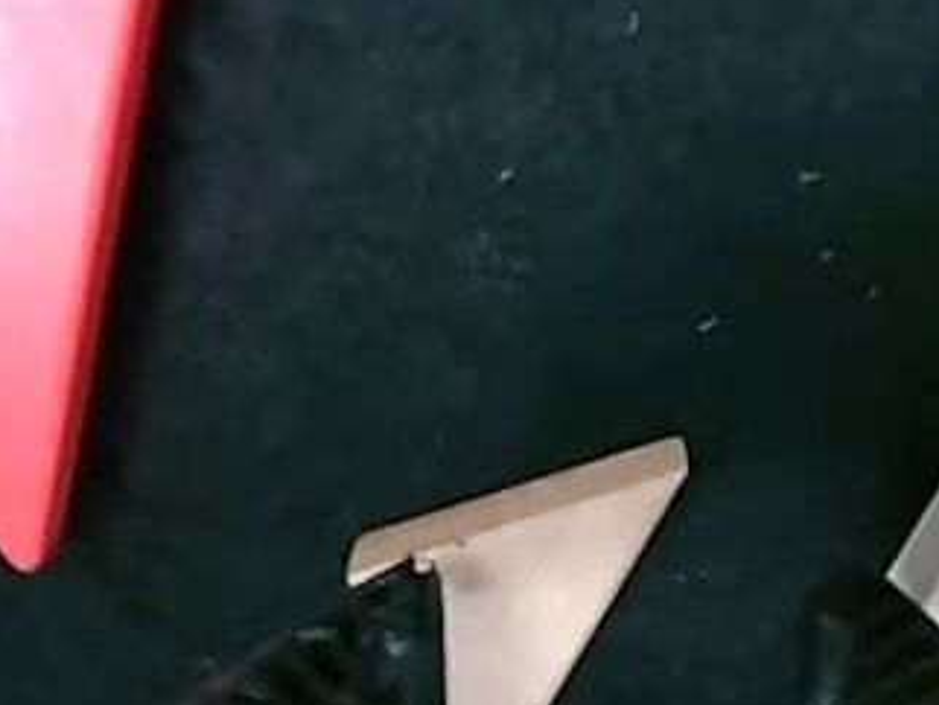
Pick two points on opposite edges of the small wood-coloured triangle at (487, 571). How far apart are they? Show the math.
True size ≈ 2.3 cm
Endpoints: (404, 522), (591, 634)
Size in the image = √((591 − 404)² + (634 − 522)²) = 218 px
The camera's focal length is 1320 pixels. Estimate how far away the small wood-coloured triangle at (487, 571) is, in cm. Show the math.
Depth = focal length × true size ÷ size in the image = 1320 × 2.3 ÷ 218 = 13.9 cm
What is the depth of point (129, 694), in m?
0.149
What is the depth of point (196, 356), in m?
0.128
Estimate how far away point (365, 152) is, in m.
0.118
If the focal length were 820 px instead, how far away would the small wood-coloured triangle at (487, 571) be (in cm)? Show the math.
Depth = focal length × true size ÷ size in the image = 820 × 2.3 ÷ 218 = 8.7 cm
